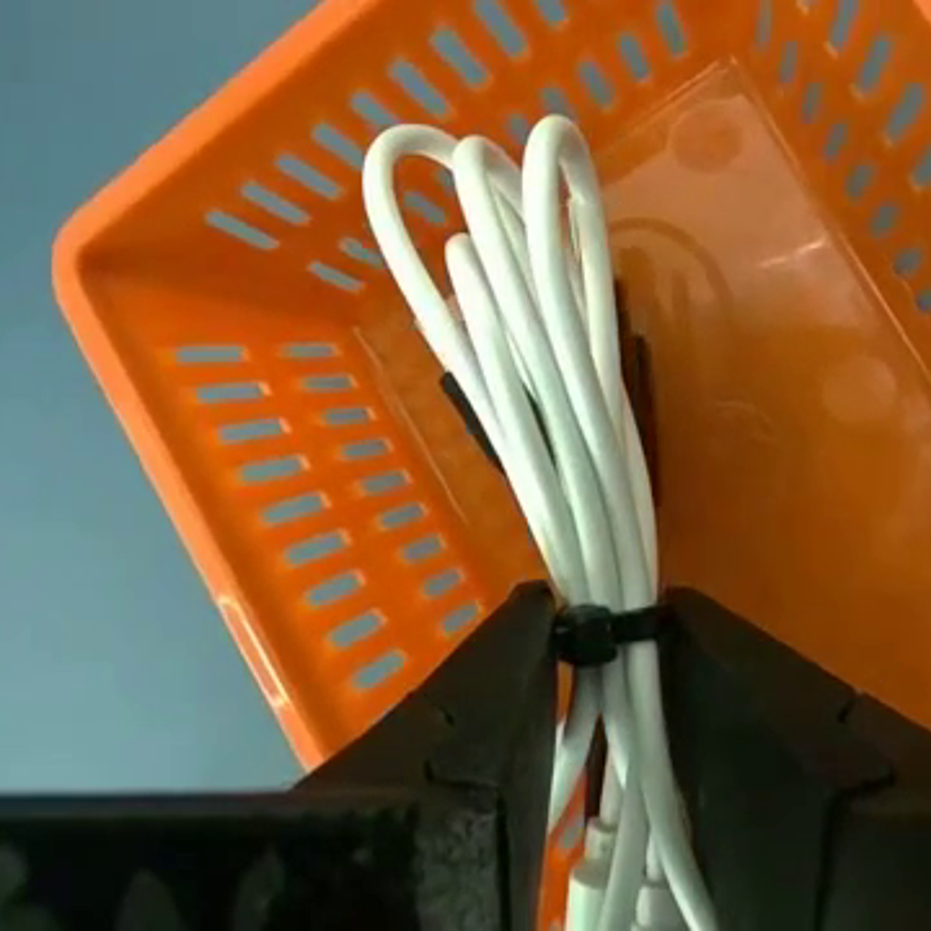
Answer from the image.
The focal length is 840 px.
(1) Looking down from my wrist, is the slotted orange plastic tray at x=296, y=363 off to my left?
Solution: yes
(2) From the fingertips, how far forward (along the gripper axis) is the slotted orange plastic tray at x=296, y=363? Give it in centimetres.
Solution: about 5.3 cm
